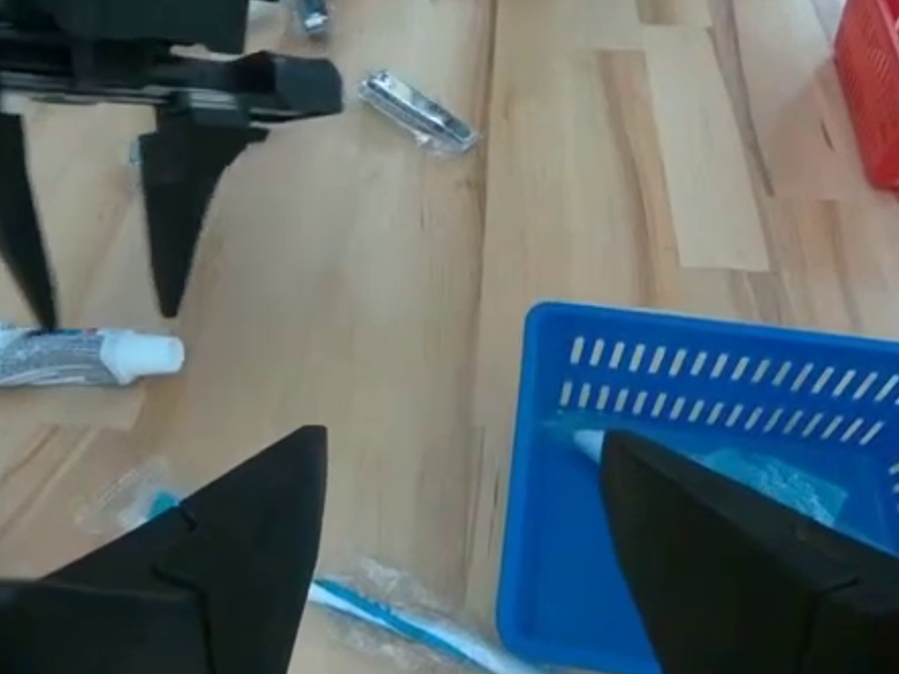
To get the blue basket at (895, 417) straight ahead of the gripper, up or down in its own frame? down
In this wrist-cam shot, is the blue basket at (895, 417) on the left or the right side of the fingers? right
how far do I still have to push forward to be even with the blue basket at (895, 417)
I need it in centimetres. 11.2
